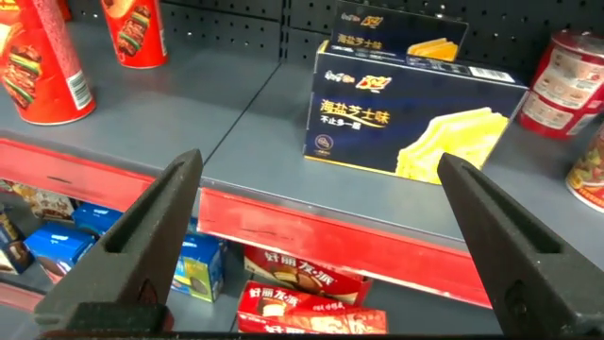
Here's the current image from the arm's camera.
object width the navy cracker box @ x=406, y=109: 112 mm
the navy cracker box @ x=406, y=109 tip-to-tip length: 170 mm
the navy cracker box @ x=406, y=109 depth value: 272 mm
